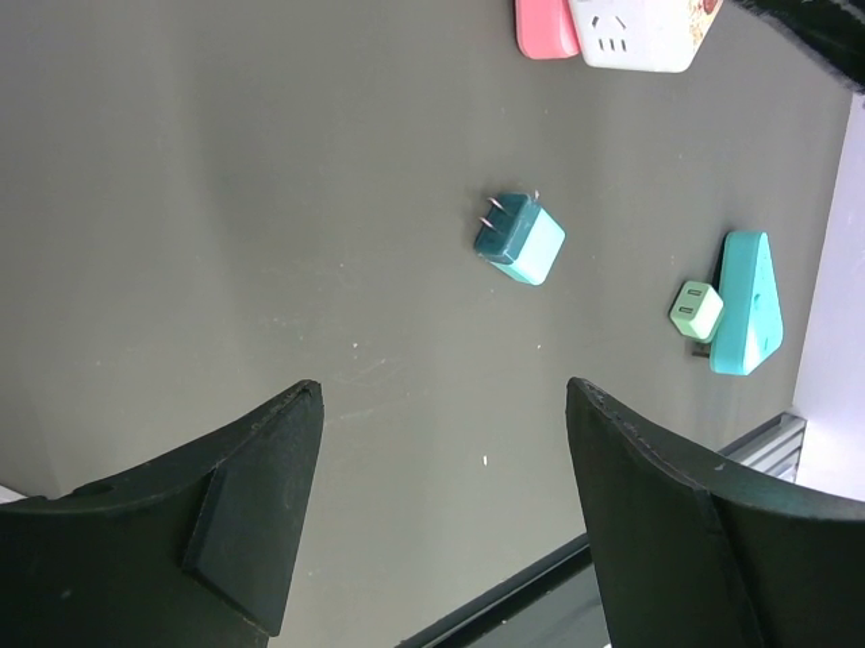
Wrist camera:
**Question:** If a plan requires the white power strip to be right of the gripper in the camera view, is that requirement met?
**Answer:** yes

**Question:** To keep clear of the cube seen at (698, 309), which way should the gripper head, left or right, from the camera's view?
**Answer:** left

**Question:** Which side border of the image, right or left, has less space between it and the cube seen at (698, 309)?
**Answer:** right

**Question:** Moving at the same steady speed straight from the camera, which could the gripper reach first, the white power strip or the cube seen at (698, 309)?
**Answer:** the white power strip

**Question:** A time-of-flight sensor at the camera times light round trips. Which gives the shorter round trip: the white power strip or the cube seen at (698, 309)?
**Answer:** the white power strip

